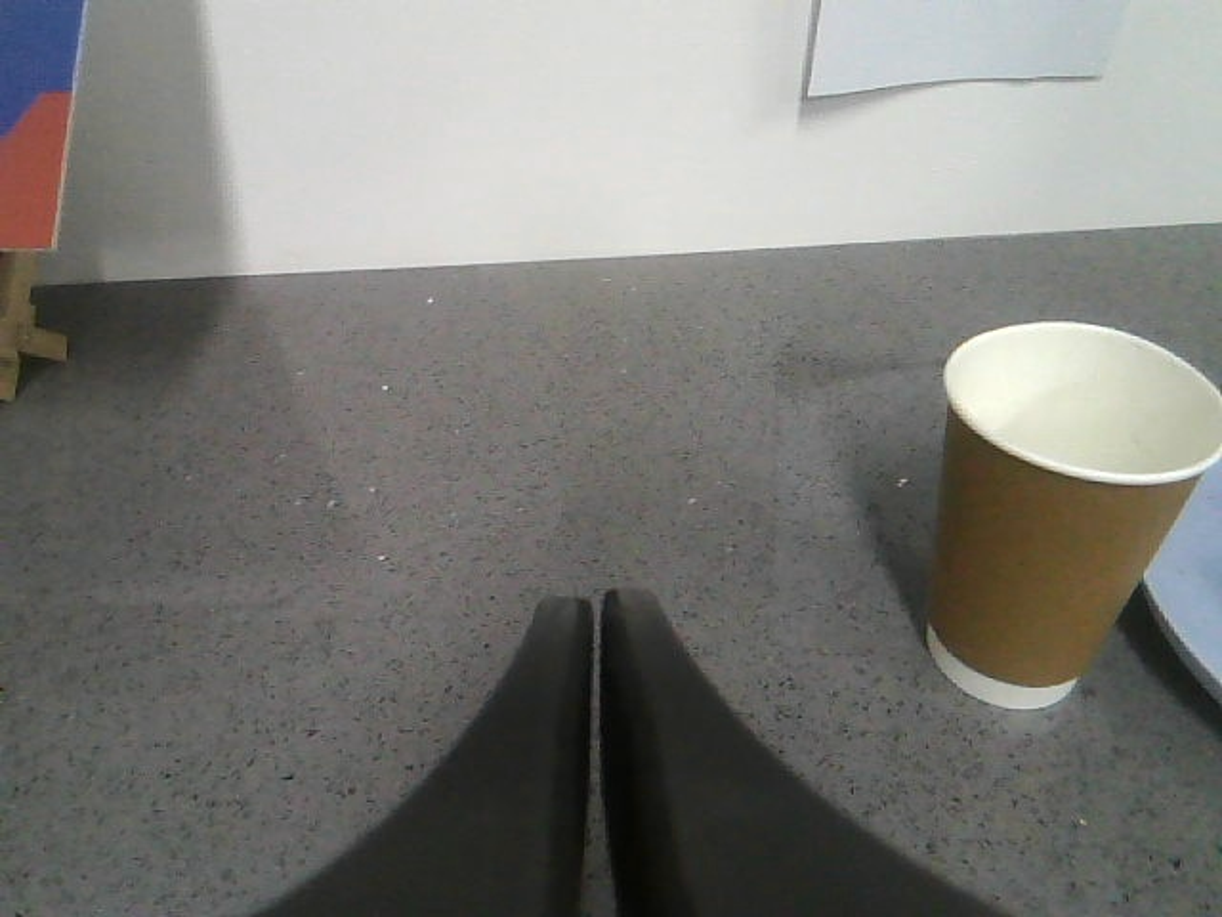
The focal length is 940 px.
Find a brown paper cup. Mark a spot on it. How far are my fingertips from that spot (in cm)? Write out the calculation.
Where the fingertips would meet: at (595, 650), depth: about 12.0 cm
Brown paper cup: at (1083, 430), depth: about 35.8 cm
Forward = object depth - fingertip depth = 35.8 - 12.0 = 23.8 cm
Right of the fingertips: about 18.5 cm
Down from the fingertips: about -2.5 cm
Total distance = sqrt(forward^2 + right^2 + down^2) = sqrt(23.8^2 + 18.5^2 + (-2.5)^2) = 30.2 cm
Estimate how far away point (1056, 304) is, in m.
0.618
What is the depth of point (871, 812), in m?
0.339
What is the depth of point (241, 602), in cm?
43.4
